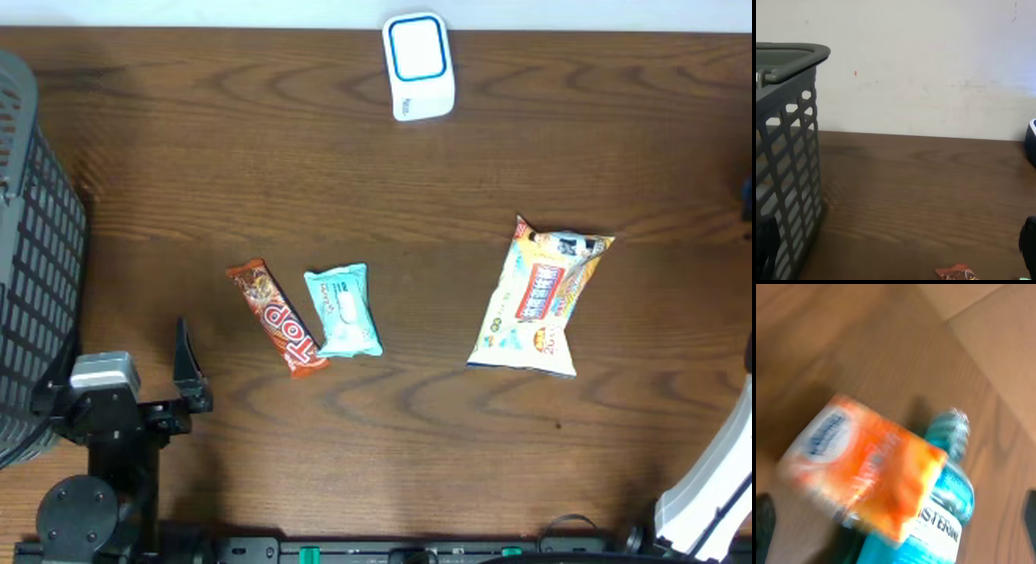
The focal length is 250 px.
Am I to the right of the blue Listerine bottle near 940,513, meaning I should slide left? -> no
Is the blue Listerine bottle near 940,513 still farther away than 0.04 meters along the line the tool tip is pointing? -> yes
